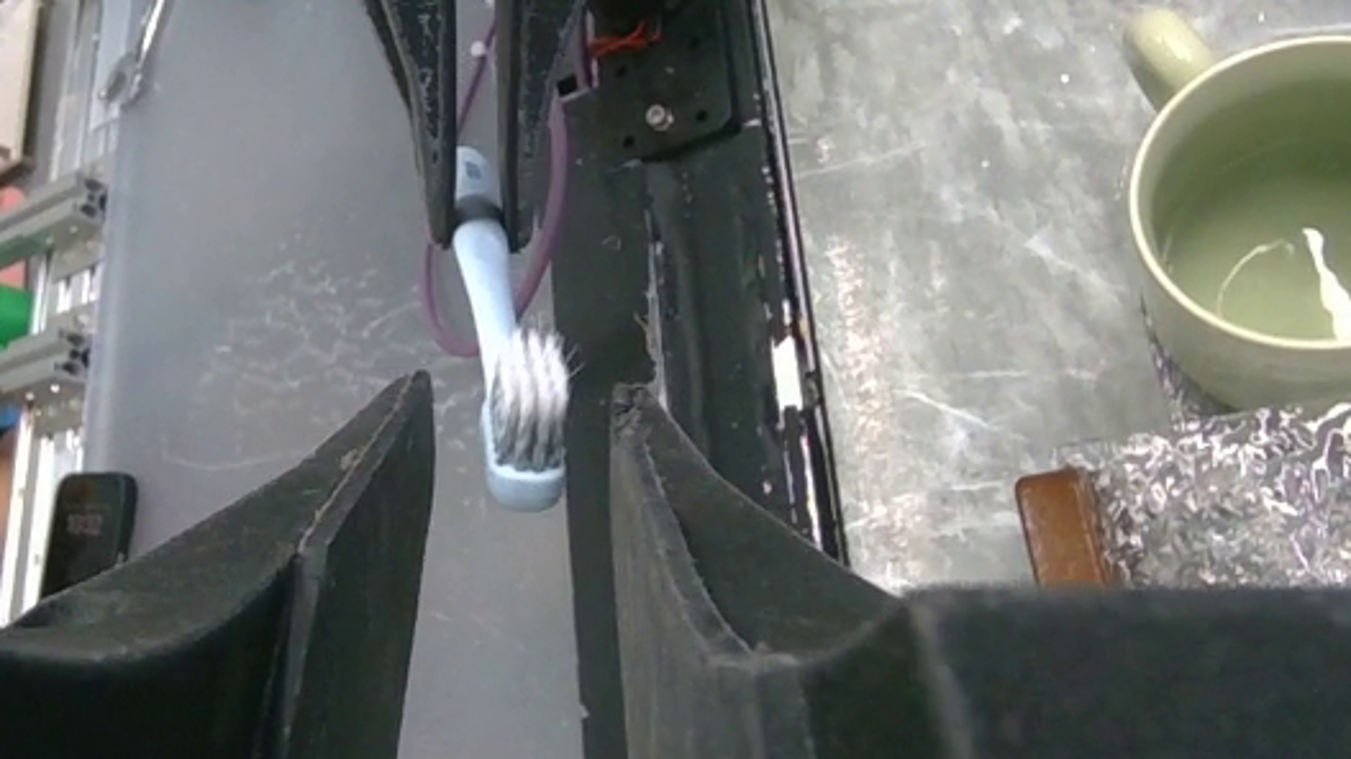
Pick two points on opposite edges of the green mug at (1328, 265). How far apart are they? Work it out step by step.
True size ≈ 10.1 cm
Opposite edges: (1325, 37), (1331, 398)
Size in the image = sqrt((1331 - 1325)^2 + (398 - 37)^2) = 361 px
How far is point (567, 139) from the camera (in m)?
0.570
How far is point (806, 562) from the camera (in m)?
0.086
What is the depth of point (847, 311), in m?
0.462
